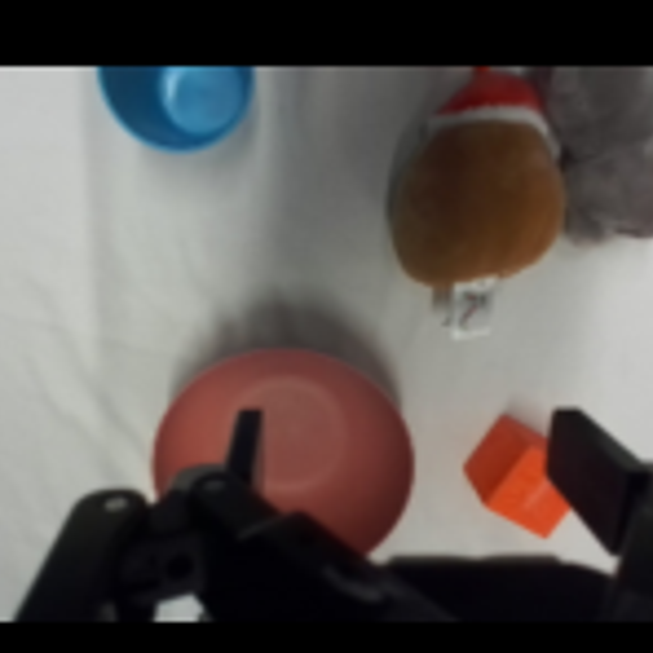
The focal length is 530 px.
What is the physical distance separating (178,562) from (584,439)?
0.099 metres

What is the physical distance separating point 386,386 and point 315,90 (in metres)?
0.212

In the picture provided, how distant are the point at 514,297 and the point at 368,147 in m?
0.149

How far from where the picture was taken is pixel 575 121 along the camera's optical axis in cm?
32.3

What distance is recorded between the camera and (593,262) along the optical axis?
1.272ft

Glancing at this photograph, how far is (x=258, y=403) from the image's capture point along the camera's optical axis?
0.400 meters

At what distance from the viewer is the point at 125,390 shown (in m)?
0.397

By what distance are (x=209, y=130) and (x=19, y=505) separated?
1.075 ft

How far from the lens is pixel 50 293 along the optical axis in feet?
1.236

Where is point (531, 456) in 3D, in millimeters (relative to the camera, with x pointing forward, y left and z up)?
(369, -142, -91)

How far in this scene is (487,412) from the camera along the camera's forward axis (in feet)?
1.357

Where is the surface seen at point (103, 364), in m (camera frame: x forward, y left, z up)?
(0.391, 0.165, -0.028)

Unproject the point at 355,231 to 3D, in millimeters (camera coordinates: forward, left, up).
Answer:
(375, -20, 66)

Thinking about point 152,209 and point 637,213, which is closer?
point 637,213

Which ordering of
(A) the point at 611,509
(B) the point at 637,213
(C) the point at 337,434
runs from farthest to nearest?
(C) the point at 337,434 > (B) the point at 637,213 > (A) the point at 611,509

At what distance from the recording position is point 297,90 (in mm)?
351

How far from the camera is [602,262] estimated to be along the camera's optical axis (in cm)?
38.8

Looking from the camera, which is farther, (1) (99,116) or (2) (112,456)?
(2) (112,456)

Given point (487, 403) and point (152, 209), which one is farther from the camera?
point (487, 403)

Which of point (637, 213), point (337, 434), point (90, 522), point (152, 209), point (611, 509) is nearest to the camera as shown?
point (90, 522)

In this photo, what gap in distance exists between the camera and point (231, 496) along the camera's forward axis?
0.101 metres

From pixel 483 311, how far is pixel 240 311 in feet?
0.550

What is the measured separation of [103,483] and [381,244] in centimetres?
28.5
